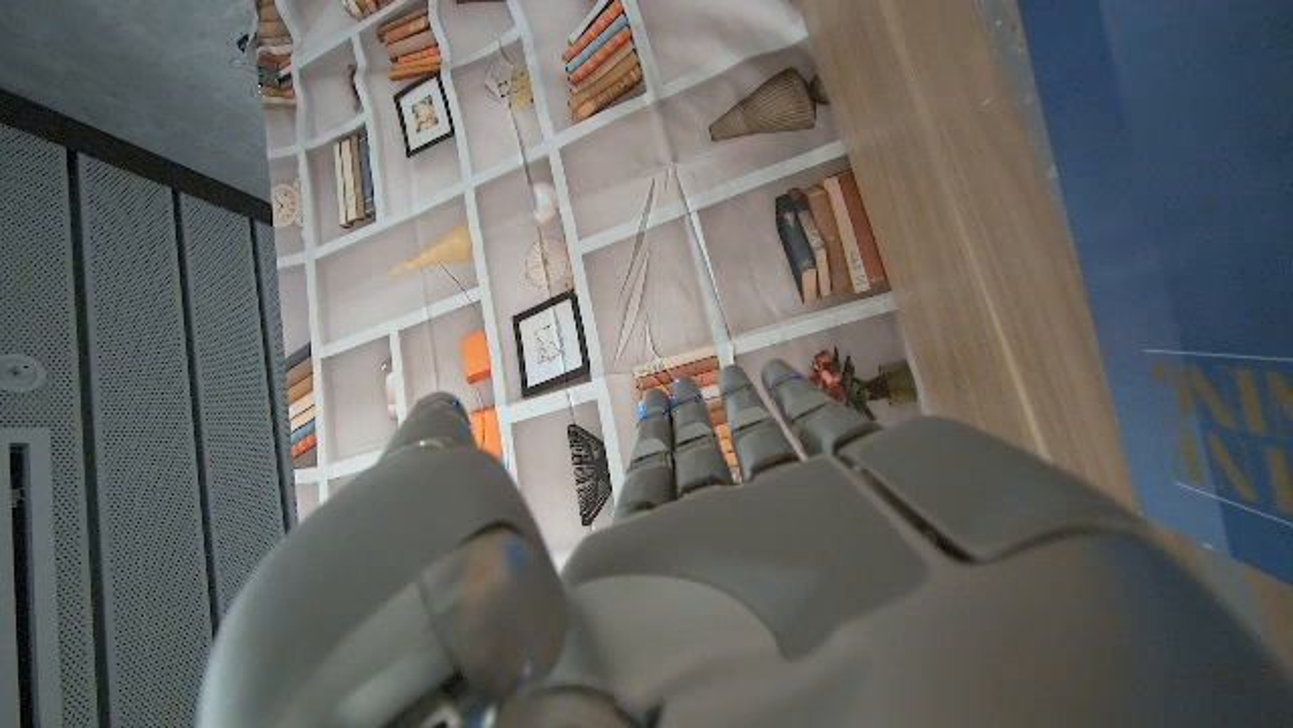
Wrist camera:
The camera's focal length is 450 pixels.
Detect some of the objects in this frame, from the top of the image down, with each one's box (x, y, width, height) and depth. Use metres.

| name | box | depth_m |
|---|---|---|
| bookshelf print backdrop | [265, 0, 640, 560] | 0.669 |
| wooden panel | [802, 0, 491, 659] | 0.311 |

